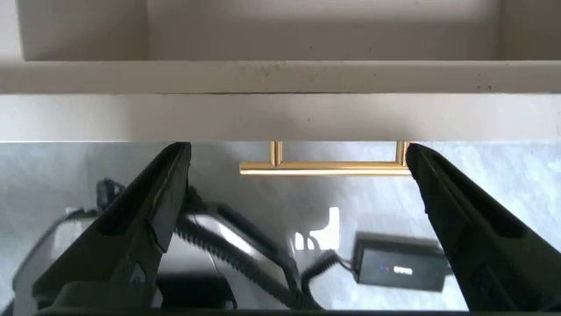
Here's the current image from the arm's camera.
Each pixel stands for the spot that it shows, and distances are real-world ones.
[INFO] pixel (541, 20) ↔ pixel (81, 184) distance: 31.9 inches
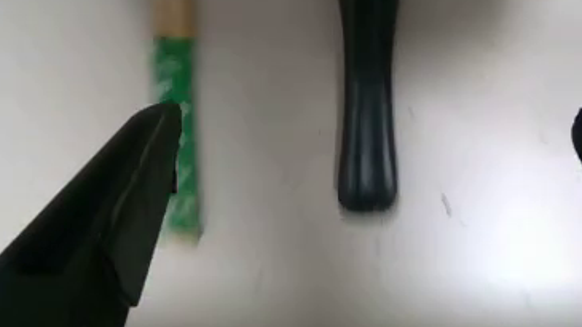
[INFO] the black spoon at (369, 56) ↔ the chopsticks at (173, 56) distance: 2.5 inches
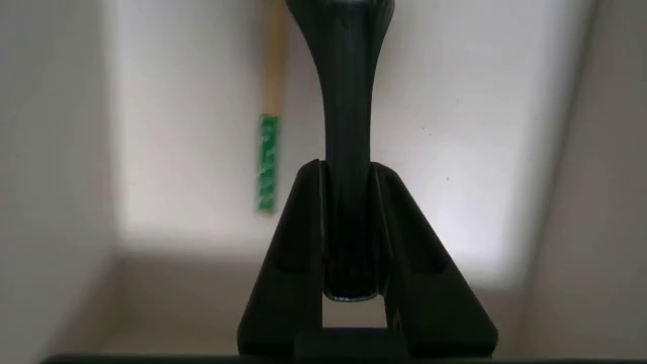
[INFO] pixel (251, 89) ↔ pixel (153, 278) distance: 6.7 inches
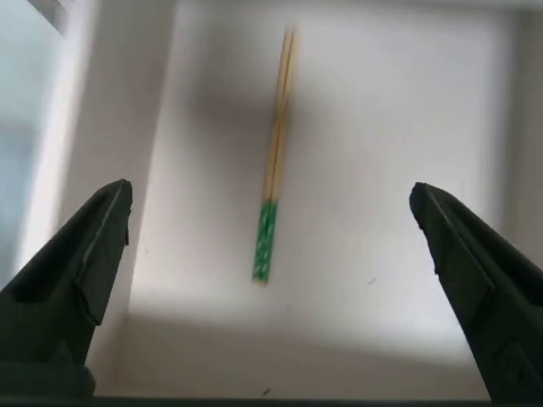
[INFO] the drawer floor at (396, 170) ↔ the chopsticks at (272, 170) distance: 4.2 inches
